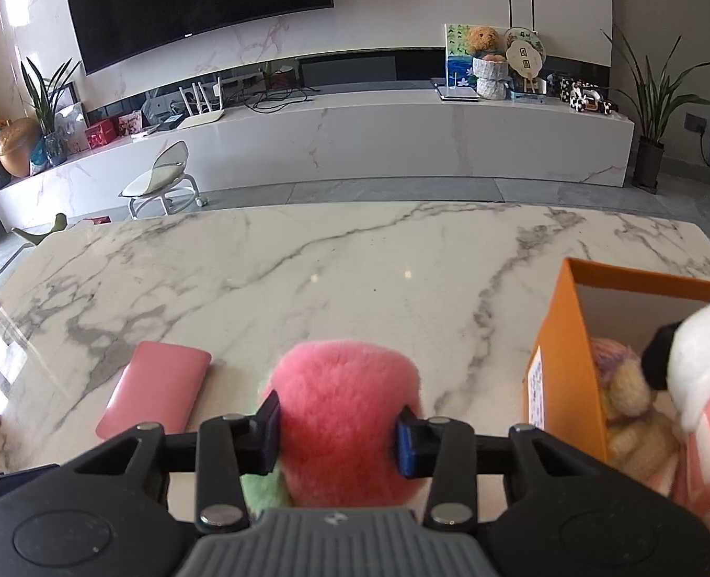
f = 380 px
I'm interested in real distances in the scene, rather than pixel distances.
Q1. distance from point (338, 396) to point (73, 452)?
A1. About 0.284 m, straight-line.

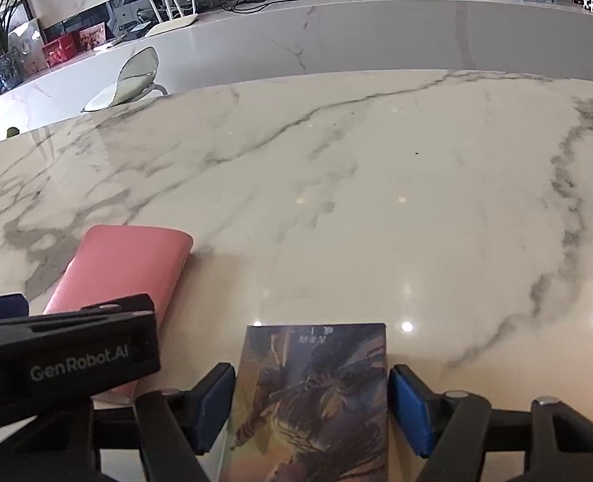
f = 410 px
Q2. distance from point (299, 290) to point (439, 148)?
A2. About 0.151 m, straight-line.

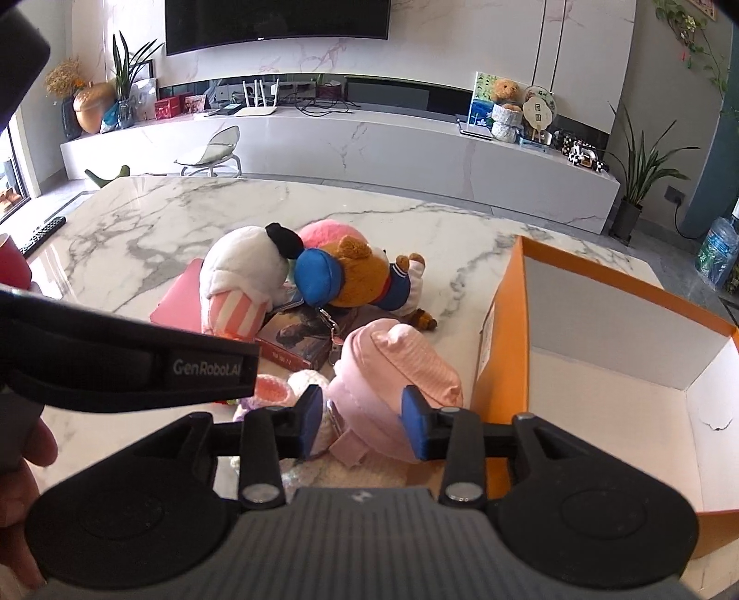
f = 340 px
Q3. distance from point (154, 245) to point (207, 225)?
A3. About 0.081 m, straight-line.

